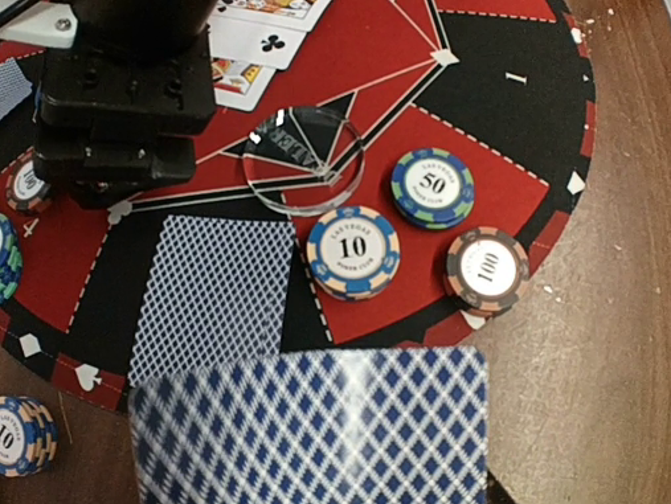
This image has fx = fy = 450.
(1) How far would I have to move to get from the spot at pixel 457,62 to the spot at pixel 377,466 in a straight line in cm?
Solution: roughly 24.4 cm
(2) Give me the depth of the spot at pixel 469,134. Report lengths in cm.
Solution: roughly 22.6 cm
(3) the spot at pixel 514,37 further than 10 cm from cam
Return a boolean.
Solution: true
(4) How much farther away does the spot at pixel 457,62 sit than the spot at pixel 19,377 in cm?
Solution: roughly 5.3 cm
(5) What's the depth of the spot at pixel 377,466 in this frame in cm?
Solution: roughly 6.0 cm
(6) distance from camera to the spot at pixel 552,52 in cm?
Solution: roughly 24.8 cm
